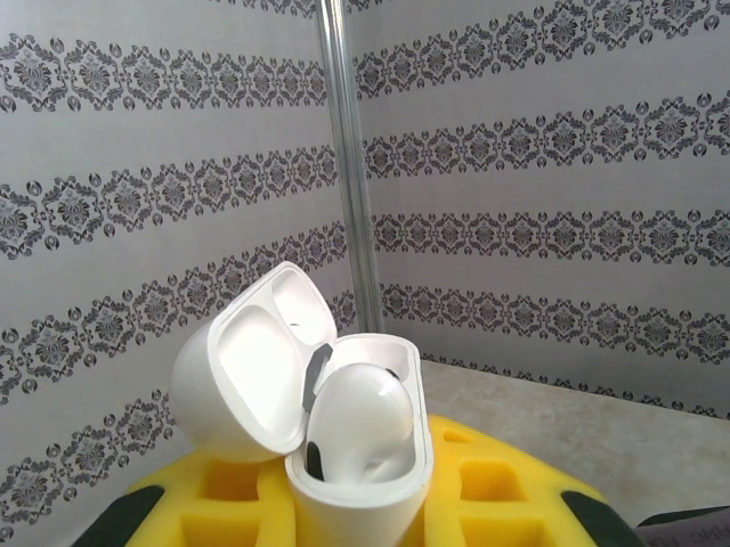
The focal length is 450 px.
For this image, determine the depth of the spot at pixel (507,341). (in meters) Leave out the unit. 0.743
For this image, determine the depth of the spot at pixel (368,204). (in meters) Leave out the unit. 0.825
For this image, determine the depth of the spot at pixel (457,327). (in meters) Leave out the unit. 0.792
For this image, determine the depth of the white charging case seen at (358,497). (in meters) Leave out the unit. 0.057
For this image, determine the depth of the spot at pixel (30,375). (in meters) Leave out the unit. 0.449
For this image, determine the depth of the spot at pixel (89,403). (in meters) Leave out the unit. 0.496
